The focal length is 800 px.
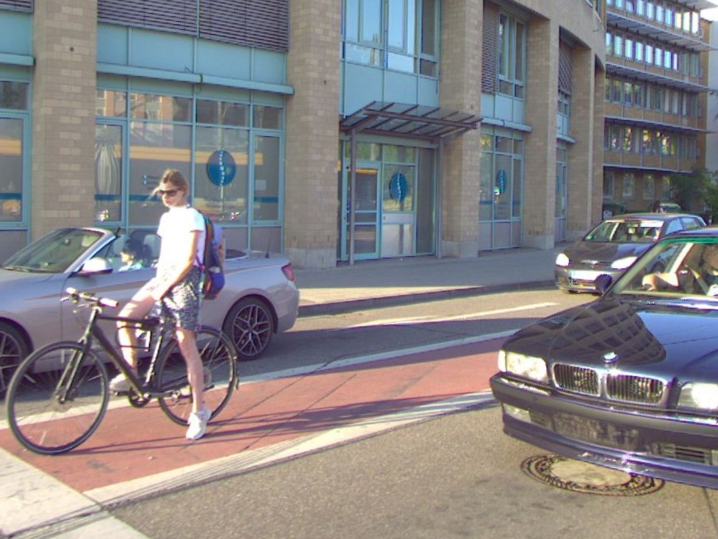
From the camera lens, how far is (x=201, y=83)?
15184 mm

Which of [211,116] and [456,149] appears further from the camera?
[456,149]

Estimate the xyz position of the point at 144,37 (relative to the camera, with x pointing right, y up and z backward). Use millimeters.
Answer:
(-3958, 4116, -14287)

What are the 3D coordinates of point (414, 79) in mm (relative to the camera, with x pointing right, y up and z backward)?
(1336, 4535, -19810)

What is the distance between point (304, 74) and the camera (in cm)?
1624

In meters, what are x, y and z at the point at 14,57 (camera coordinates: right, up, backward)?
(-5.68, 3.35, -12.59)

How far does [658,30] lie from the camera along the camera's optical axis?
5845 cm

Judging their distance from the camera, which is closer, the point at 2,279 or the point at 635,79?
the point at 2,279

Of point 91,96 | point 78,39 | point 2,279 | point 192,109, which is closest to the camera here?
point 2,279

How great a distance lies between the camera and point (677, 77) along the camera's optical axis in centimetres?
5970

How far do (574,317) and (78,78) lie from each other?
33.5ft

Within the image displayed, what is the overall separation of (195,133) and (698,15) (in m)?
59.3

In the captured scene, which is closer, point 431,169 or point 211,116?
point 211,116

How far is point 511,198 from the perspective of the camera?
24.6m

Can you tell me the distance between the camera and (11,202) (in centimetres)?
1306

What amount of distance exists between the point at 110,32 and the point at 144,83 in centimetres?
106

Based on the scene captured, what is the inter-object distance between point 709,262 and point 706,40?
62.7 metres

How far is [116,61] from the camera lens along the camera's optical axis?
44.9ft

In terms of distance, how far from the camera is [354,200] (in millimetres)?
19776

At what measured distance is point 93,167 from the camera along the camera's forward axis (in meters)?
13.9

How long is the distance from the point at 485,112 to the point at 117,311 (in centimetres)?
1829

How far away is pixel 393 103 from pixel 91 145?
332 inches

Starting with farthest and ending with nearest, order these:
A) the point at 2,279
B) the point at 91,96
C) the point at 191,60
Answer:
the point at 91,96
the point at 191,60
the point at 2,279
